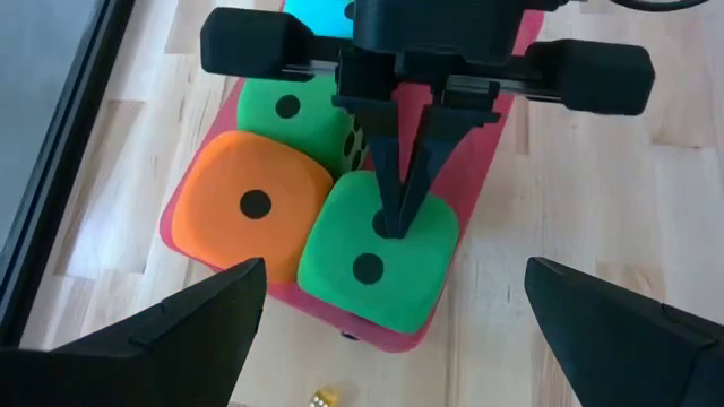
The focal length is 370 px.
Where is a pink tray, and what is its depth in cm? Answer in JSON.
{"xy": [458, 182], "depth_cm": 22.9}
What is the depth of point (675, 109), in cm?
28.1
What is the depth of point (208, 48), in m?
0.147
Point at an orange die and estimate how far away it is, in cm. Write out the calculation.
Position in the image: (257, 187)
Edge pixels: (185, 181), (310, 229)
Apparent span = sqrt((310 - 185)**2 + (229 - 181)**2) = 134 px
Physical span ~ 7.7 cm
Depth = focal length * physical span / apparent span = 370 * 7.7 / 134 = 21.3 cm
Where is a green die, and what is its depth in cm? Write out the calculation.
Position in the image: (373, 275)
Edge pixels: (316, 222), (444, 276)
Apparent span = sqrt((444 - 316)**2 + (276 - 222)**2) = 139 px
Physical span ~ 7.5 cm
Depth = focal length * physical span / apparent span = 370 * 7.5 / 139 = 20.0 cm
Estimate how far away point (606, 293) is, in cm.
8.0
